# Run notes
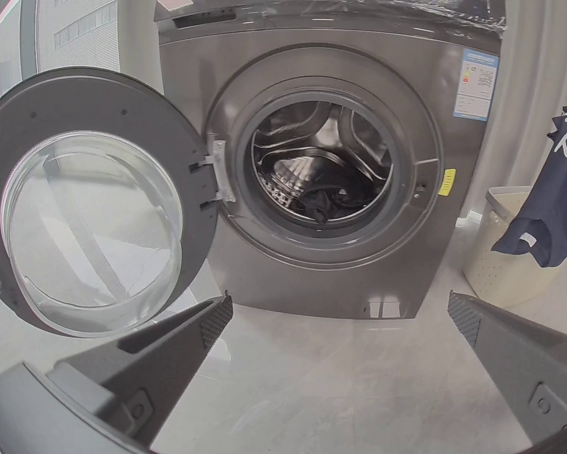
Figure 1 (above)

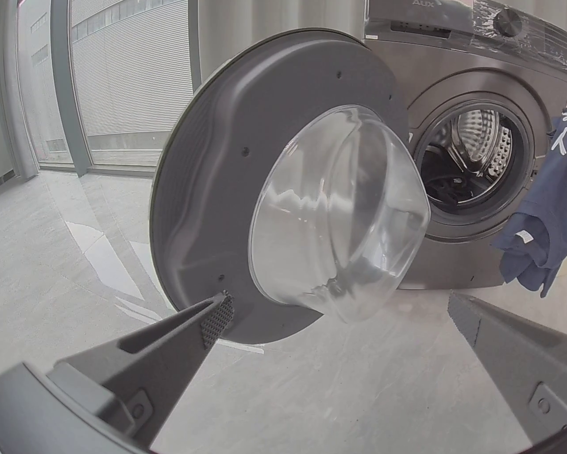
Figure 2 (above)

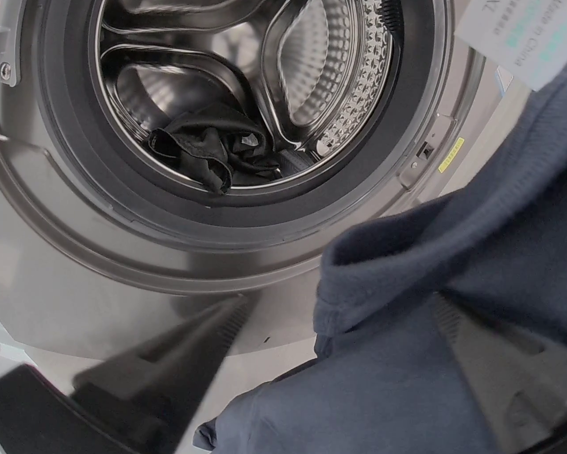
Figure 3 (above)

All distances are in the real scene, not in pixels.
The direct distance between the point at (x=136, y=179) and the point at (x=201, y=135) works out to 12 centimeters.
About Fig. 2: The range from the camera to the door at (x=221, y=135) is 16 centimeters.
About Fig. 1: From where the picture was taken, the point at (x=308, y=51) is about 27 centimeters away.
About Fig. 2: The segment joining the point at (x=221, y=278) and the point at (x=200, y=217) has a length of 7 centimeters.
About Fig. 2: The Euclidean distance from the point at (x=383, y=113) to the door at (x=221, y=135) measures 24 centimeters.
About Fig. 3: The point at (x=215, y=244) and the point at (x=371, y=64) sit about 42 centimeters from each other.
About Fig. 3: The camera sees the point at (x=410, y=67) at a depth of 17 centimeters.
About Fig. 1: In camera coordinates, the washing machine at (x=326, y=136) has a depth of 61 centimeters.
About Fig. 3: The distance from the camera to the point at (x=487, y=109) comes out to 20 centimeters.
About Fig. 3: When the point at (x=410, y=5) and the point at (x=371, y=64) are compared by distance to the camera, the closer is the point at (x=410, y=5).
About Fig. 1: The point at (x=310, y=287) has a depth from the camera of 59 centimeters.
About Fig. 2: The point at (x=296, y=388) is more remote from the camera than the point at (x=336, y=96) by 32 centimeters.
